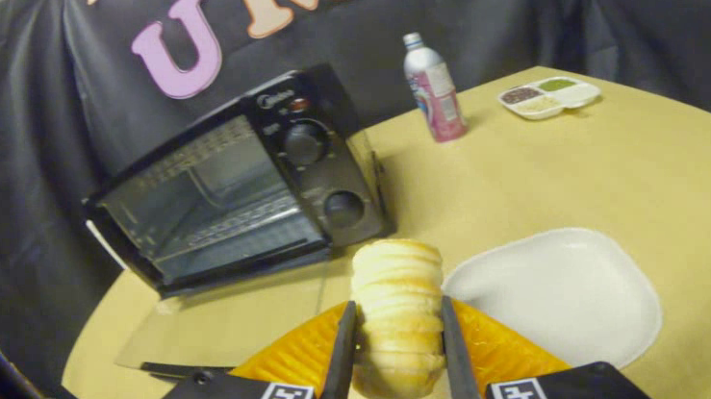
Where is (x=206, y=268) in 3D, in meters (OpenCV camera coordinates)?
(-0.190, 0.101, 0.358)

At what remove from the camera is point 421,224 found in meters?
0.321

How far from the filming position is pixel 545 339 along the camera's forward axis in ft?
0.484

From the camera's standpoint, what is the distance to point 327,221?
28.8cm

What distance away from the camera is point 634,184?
20.8cm

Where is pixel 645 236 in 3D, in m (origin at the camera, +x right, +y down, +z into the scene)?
(0.216, 0.038, 0.162)

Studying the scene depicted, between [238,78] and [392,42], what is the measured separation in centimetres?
39.0

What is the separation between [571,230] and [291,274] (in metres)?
0.282

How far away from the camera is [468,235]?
275 mm

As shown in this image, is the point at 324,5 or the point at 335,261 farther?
the point at 324,5

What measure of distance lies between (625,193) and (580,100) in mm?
237

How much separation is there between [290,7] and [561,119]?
632mm

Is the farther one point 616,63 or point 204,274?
point 616,63

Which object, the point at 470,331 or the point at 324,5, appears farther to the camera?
the point at 324,5

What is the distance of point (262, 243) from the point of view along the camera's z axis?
13.48 inches

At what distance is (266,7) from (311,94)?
0.585 m

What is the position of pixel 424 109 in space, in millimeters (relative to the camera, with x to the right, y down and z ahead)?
(102, -157, 449)

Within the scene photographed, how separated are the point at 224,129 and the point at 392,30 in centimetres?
54.3

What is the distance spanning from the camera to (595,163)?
0.859ft

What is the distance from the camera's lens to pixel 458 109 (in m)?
0.443

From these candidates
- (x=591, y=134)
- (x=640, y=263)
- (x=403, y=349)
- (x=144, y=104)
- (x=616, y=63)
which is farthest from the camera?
(x=144, y=104)

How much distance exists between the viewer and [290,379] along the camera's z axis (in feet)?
0.269

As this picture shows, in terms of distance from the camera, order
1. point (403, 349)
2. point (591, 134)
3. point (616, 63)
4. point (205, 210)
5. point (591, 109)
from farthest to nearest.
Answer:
1. point (616, 63)
2. point (205, 210)
3. point (591, 109)
4. point (591, 134)
5. point (403, 349)
